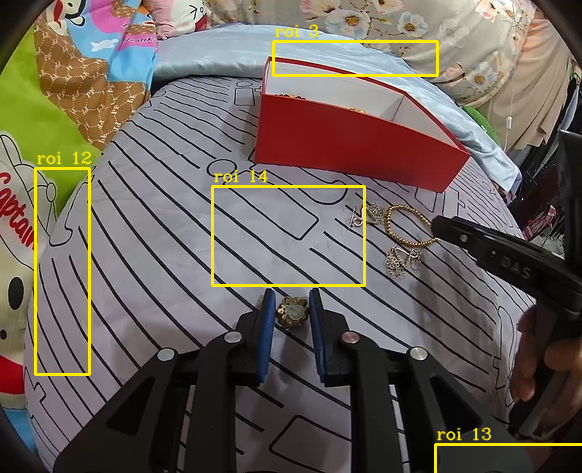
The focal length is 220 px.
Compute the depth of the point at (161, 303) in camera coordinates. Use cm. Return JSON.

{"result_cm": 11.2}

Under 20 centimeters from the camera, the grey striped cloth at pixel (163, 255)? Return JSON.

{"result": true}

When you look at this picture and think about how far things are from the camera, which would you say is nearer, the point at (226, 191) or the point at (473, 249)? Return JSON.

{"result": "point at (473, 249)"}

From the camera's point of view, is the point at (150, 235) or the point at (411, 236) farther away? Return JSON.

{"result": "point at (411, 236)"}

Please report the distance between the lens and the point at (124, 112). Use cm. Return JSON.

{"result_cm": 24.3}

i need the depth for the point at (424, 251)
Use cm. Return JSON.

{"result_cm": 17.5}

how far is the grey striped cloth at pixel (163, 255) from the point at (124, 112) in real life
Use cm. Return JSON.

{"result_cm": 30.7}

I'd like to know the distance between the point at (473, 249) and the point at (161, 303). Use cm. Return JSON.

{"result_cm": 20.7}

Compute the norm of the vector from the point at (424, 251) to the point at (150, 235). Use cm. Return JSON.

{"result_cm": 22.1}

